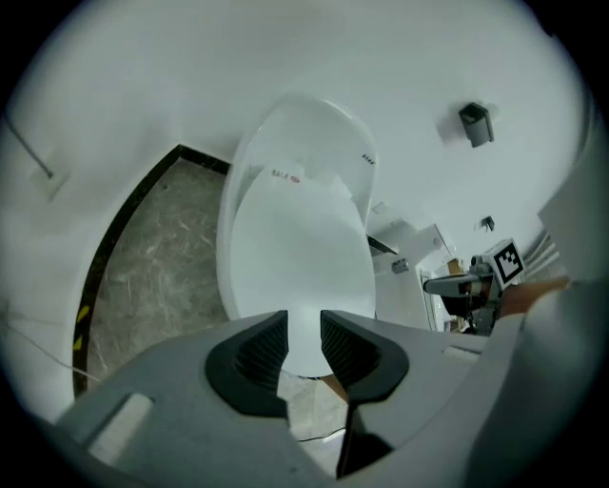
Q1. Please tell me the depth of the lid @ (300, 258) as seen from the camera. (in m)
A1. 0.267 metres or so.

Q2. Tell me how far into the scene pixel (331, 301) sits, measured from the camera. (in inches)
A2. Pixel (331, 301) sits about 11.0 inches away.

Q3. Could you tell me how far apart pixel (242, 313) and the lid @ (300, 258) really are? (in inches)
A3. Looks like 5.4 inches.

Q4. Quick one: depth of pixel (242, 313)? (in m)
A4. Around 0.181 metres.

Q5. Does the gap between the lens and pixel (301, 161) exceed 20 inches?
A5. no

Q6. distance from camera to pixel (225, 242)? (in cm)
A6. That's 21.3 centimetres.

